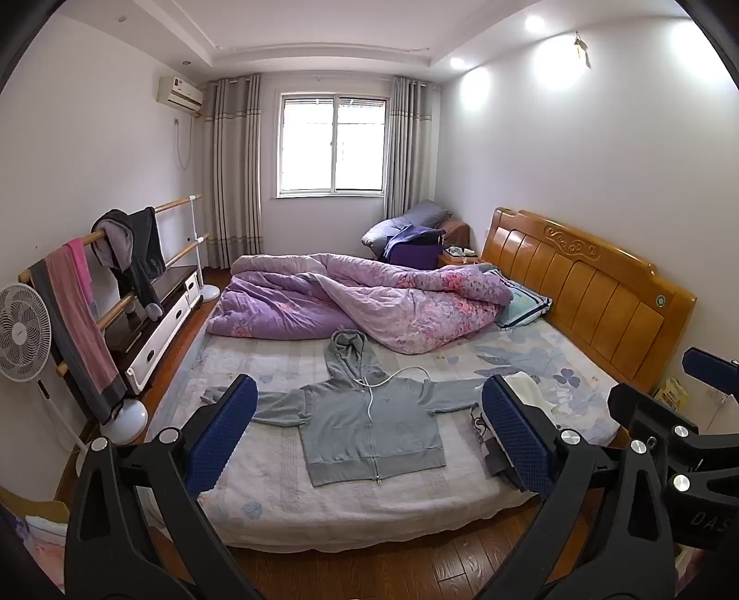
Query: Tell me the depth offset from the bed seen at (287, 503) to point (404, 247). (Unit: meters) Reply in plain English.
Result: Just about 2.14 meters.
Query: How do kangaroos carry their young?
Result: Mother kangaroos carry their joeys in a pouch.
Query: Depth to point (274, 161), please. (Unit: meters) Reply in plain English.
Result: About 3.19 meters from the camera.
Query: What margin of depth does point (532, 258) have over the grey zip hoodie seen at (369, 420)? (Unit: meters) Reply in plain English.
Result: Roughly 0.81 meters farther from the camera.
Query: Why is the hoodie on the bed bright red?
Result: It's grey, not red.
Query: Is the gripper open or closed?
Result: The gripper is open, with its blue-padded fingers spread apart.
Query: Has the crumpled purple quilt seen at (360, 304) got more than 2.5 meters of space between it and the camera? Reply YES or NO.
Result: NO.
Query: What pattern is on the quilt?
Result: The quilt has a floral pattern.
